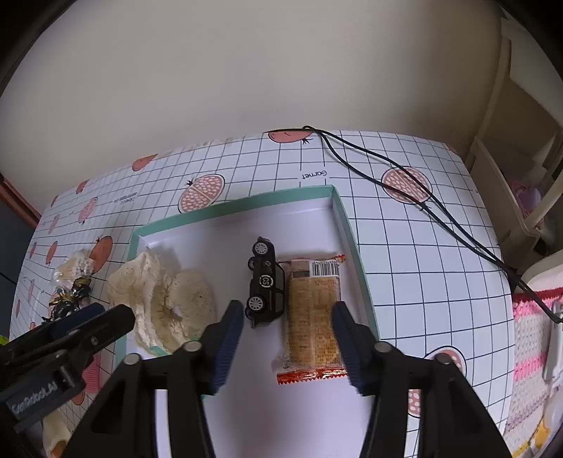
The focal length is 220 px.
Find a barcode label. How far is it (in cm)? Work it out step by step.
Pixel: (317, 267)
Edge pixels: (309, 268), (338, 268)
Size in pixels = 338 − 309 = 29 px
Real size ≈ 2.0 cm
Depth = focal length × real size ÷ size in pixels = 220 × 2.0 ÷ 29 = 15.2 cm
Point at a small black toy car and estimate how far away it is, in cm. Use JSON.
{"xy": [266, 301], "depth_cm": 13.9}
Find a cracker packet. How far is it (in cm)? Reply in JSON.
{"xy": [311, 355], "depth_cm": 12.3}
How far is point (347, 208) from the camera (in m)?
0.200
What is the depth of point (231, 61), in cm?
21.9
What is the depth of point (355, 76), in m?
0.226
